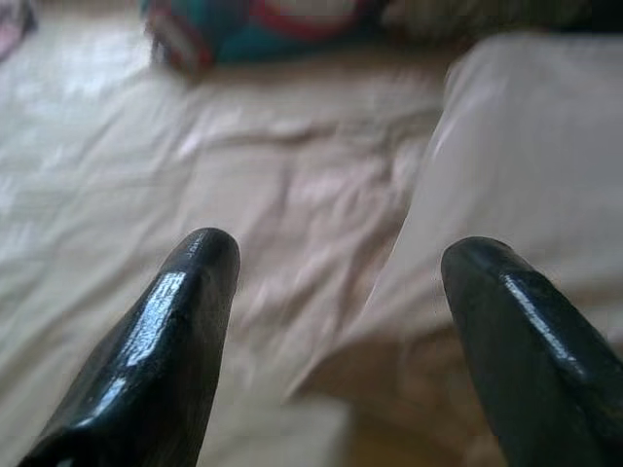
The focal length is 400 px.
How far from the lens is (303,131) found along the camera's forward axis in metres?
0.605

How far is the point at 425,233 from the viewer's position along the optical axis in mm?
326

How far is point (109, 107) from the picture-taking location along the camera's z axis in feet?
2.208

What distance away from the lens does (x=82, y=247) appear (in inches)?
17.36

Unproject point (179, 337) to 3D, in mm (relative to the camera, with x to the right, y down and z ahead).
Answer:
(-21, 16, 62)

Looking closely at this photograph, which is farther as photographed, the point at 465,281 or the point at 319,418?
the point at 319,418

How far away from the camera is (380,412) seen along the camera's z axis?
0.279m

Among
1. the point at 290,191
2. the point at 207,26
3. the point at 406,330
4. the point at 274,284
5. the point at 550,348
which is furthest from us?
the point at 207,26

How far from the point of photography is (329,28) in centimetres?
76.9

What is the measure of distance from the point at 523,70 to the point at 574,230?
1.032ft

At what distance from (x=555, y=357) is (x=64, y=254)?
485mm

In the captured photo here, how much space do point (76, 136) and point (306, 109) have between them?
36.3 centimetres

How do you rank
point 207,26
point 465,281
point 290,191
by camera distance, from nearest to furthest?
point 465,281 → point 290,191 → point 207,26

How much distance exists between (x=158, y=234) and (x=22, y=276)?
0.458ft

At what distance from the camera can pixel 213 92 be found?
2.292ft

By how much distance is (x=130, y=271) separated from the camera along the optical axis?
0.413 metres

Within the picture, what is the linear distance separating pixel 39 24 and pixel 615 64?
3.856 feet

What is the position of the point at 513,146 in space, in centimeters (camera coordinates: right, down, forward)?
(20.3, -8.8, 38.7)

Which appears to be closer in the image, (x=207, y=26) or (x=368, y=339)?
(x=368, y=339)

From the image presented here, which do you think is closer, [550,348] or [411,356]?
[550,348]

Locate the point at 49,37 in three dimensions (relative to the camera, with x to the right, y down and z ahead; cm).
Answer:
(-59.7, -45.3, 89.5)

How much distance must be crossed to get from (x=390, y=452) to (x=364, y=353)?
85mm

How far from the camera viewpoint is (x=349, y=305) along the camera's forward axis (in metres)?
0.374
